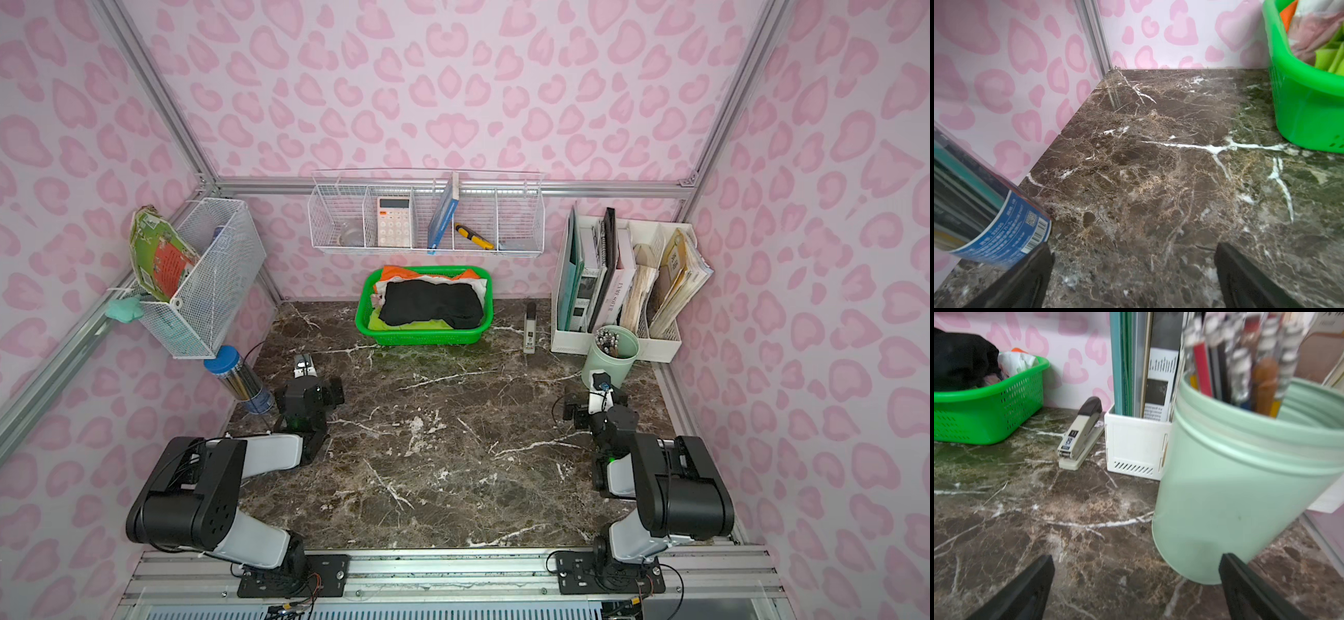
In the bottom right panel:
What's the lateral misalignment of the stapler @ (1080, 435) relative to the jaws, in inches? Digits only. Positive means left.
4
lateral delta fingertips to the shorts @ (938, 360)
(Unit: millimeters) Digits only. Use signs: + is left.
280
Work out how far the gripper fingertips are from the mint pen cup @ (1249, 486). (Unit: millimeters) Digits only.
75
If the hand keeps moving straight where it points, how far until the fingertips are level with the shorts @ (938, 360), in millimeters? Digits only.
215
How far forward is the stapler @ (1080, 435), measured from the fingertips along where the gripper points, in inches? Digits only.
8
